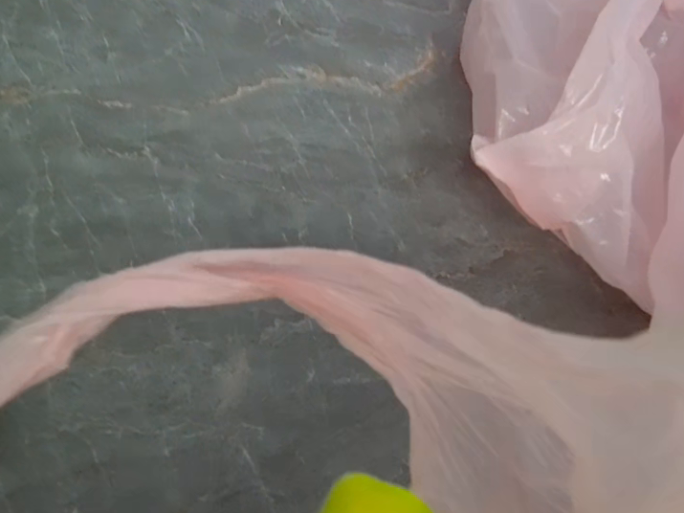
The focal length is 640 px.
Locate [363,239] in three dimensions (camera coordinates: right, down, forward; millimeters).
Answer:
(10, -6, 312)

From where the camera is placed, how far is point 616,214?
322 millimetres

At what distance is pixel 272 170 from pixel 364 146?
0.206ft

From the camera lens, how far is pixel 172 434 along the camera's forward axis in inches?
8.61

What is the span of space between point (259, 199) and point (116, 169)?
0.06 meters

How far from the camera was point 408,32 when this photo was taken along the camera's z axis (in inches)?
17.13

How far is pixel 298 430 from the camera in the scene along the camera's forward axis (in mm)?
241

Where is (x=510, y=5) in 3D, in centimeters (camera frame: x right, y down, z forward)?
(9.0, -12.5, 36.6)

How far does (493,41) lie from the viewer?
36.5 cm

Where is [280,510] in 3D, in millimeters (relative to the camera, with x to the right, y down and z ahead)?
(-22, 85, 220)

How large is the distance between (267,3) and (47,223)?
20.0 centimetres

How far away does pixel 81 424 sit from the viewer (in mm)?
207

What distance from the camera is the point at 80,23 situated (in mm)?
309

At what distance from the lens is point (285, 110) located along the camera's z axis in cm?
33.9

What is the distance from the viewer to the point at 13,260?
22.8cm
